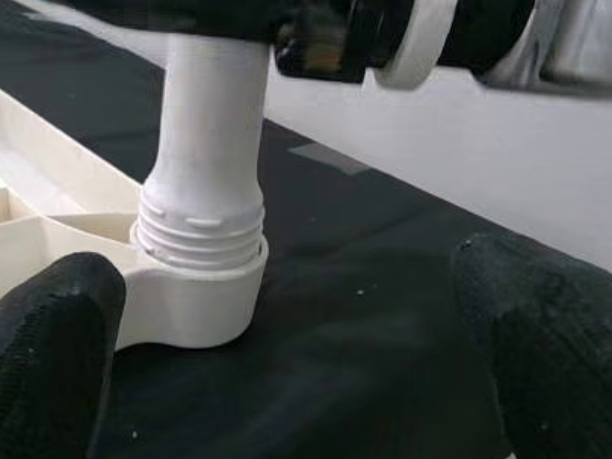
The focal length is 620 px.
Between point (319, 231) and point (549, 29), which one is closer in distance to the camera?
point (549, 29)

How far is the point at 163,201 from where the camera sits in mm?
226

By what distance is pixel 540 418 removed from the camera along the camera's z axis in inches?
3.05

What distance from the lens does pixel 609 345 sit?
7.0 cm

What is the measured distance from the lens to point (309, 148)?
0.519 metres

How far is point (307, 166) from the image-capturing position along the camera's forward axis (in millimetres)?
486

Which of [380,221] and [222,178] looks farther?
[380,221]

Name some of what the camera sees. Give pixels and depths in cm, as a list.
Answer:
- round threaded socket (201,278): 23.2 cm

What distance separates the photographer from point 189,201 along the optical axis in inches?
8.76

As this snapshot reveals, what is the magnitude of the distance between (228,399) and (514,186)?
30.1cm

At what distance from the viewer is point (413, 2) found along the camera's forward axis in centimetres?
16.9

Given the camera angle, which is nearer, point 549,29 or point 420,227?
point 549,29

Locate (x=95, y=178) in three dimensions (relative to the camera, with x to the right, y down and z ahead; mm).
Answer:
(-115, -27, 324)

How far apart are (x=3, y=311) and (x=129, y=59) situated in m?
0.690

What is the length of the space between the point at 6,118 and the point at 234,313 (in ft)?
0.843

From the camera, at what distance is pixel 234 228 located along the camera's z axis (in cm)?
23.3

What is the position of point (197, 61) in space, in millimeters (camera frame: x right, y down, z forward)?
(-36, -56, 199)

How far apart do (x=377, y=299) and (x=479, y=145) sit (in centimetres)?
19.7
